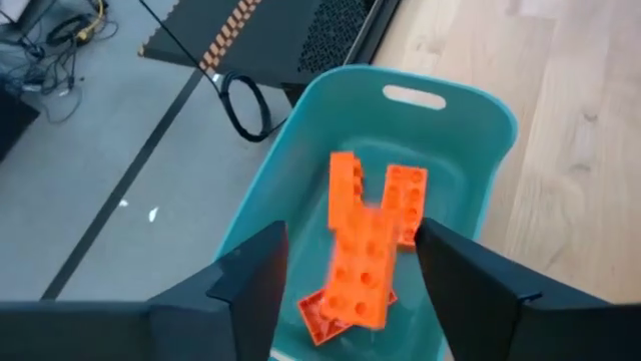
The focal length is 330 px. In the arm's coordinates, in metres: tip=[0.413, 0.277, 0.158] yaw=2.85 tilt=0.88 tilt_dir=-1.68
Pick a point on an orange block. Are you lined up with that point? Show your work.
Orange block: at (406, 178)
Where the gripper would land, going straight down: (379, 306)
Error right in the image ≈ 0.028 m
Error up in the image ≈ 0.086 m
Image right, in the arm's axes = (cos(yaw), sin(yaw)) = (cos(2.85), sin(2.85)) = (-0.958, 0.287)
Image up, in the arm's axes = (-sin(yaw), cos(yaw)) = (-0.287, -0.958)
Move = error right * image right + error up * image up = 0.028 * (-0.958, 0.287) + 0.086 * (-0.287, -0.958) = (-0.052, -0.074) m
Target = tip + move = (0.413, 0.277) + (-0.052, -0.074) = (0.361, 0.203) m
Distance to move = sqrt((-0.052)^2 + (-0.074)^2) = 0.090 m
Lined up (within 0.02 m)? 0.090 >= 0.02, so no
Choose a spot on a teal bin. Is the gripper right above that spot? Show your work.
Teal bin: at (455, 139)
Where the gripper would land, going straight down: (379, 306)
Error right in the image ≈ 0.069 m
Error up in the image ≈ 0.115 m
Image right, in the arm's axes = (cos(yaw), sin(yaw)) = (cos(2.85), sin(2.85)) = (-0.958, 0.287)
Image up, in the arm's axes = (-sin(yaw), cos(yaw)) = (-0.287, -0.958)
Move = error right * image right + error up * image up = 0.069 * (-0.958, 0.287) + 0.115 * (-0.287, -0.958) = (-0.099, -0.090) m
Target = tip + move = (0.413, 0.277) + (-0.099, -0.090) = (0.314, 0.187) m
Distance to move = sqrt((-0.099)^2 + (-0.090)^2) = 0.134 m
Lined up (within 0.02 m)? 0.134 >= 0.02, so no
